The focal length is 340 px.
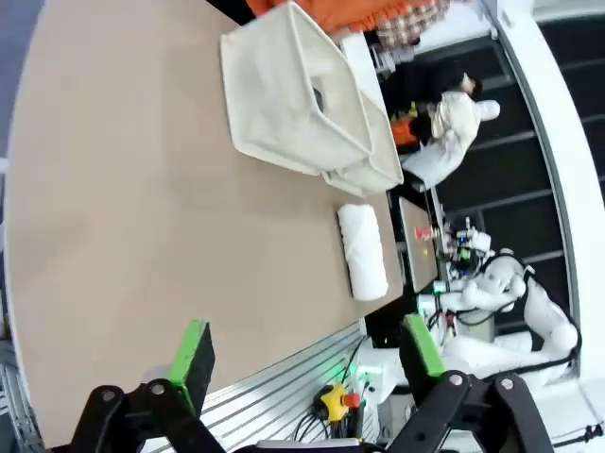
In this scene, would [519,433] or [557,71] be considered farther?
[557,71]

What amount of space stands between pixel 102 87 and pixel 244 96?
22.6 cm

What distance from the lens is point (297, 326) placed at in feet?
1.750

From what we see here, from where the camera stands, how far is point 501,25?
3470mm

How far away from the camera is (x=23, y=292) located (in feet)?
0.648

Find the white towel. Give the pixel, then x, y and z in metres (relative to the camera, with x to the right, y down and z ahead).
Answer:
[363,251], at (0.134, 0.042, 0.732)

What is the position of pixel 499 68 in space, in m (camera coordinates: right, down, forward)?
(2.758, -2.283, 3.823)

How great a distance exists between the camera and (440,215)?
4202 mm

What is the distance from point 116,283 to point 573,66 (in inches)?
201.26

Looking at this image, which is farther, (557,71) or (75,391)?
(557,71)

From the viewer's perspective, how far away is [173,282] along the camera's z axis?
0.339 metres

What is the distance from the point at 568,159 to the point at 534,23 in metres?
1.937

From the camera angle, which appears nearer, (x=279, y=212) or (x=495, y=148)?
(x=279, y=212)

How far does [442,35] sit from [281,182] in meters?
4.911

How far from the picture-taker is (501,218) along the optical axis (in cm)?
395.6

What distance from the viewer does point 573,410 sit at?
8.750 feet

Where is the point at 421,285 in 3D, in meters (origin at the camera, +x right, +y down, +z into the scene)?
(0.766, 0.340, 2.084)

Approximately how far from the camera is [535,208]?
3.717m
